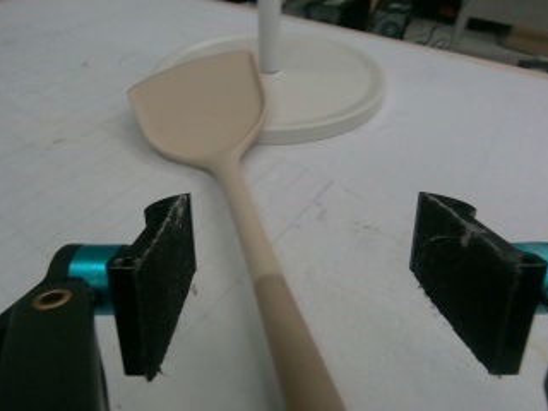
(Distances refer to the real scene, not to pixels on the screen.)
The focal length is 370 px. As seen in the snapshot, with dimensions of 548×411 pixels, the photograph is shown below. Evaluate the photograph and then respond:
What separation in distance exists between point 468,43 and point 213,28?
2.307m

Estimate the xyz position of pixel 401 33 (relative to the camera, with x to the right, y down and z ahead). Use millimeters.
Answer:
(559, -757, 1642)

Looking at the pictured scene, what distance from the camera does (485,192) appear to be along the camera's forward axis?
0.767ft

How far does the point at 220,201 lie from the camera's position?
222 mm

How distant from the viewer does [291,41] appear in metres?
0.390

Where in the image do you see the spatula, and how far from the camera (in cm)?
(245, 196), 21.4 cm

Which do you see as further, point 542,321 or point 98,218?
point 98,218

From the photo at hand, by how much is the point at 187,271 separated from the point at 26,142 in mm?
241

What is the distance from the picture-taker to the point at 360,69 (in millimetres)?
340

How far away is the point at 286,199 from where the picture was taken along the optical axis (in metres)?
0.225

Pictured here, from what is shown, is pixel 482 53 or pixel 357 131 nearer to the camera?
pixel 357 131

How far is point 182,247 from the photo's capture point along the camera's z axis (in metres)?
0.091

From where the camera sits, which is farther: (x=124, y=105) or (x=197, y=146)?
(x=124, y=105)

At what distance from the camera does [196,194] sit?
8.94 inches

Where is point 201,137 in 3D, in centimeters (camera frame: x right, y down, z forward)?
(-5.1, -4.7, 25.9)

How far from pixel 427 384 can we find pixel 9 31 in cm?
56.2

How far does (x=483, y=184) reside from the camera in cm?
24.0

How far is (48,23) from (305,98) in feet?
1.269
